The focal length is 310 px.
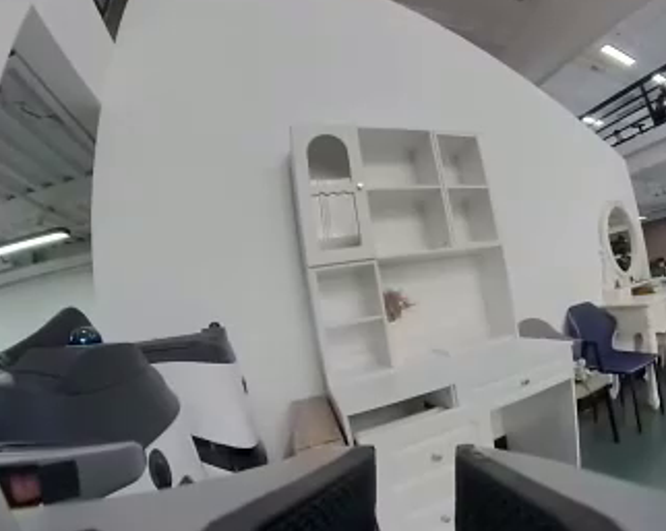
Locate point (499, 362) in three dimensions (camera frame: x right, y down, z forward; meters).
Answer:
(0.632, 0.376, 1.050)

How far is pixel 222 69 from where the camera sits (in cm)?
166.2

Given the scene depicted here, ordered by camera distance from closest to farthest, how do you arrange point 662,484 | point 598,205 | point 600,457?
1. point 662,484
2. point 600,457
3. point 598,205

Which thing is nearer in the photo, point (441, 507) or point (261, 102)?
point (441, 507)

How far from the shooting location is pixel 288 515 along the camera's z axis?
6.4 centimetres

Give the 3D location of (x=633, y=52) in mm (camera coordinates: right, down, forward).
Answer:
(4658, -3827, 3177)

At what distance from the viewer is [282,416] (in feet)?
4.673

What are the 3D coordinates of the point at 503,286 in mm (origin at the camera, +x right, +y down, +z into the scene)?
(895, 99, 1485)

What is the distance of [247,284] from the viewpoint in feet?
4.945

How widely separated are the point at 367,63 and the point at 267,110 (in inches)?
27.54

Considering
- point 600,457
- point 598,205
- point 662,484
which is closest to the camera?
point 662,484

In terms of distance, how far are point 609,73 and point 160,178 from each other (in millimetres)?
6479

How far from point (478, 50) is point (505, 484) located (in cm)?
277.9

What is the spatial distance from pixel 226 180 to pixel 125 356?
133.6 cm

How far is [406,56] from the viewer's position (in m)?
1.859

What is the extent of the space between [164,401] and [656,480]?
1841mm

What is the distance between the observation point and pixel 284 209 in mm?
1588

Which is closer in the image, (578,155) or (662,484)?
(662,484)

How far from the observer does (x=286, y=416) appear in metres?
1.427

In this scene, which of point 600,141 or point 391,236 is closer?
point 391,236

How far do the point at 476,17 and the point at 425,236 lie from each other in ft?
16.208

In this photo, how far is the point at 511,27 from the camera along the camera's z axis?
13.410 feet

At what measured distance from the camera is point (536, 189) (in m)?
1.845
